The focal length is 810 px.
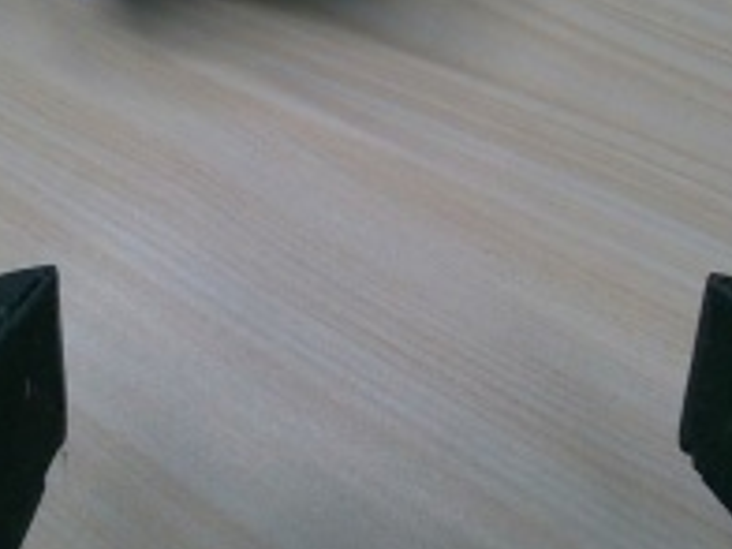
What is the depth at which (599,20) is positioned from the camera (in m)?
0.21

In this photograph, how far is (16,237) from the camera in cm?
15.6

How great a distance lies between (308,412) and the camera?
0.14 m

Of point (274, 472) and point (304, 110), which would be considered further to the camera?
point (304, 110)

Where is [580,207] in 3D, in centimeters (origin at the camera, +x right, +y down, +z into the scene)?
(4.5, -1.4, 17.4)

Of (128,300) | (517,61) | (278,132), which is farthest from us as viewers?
(517,61)

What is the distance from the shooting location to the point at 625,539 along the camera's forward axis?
0.13 m

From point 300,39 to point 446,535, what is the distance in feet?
0.40

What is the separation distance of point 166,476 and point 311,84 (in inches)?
3.90

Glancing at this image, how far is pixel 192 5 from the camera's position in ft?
0.66

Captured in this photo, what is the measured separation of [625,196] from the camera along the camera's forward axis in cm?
17.7

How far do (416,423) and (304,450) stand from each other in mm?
20

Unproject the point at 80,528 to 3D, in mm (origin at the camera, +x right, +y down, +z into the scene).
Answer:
(-45, 40, 126)

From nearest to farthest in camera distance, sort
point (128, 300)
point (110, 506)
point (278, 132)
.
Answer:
point (110, 506), point (128, 300), point (278, 132)

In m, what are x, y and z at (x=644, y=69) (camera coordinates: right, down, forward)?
(0.067, -0.050, 0.203)

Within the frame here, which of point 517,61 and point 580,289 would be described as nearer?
point 580,289

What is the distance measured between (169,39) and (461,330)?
0.337 feet

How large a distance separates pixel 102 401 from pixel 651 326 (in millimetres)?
102

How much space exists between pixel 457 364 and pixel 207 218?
0.189 feet

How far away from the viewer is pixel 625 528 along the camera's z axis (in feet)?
0.44

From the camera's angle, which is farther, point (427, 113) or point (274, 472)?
point (427, 113)

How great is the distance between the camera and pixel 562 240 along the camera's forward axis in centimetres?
16.9

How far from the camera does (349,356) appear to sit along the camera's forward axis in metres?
0.15
